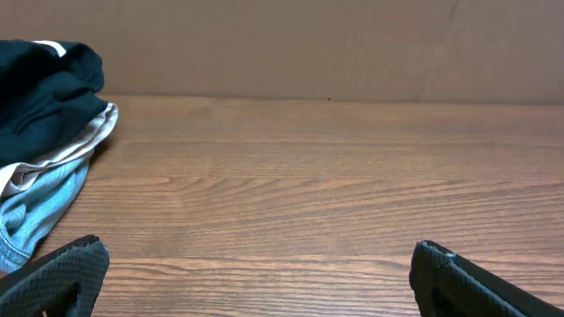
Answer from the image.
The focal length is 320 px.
The lateral correction needed for the black garment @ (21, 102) is to the left.
The black garment lies ahead of the gripper tips, along the gripper axis, by 9 in.
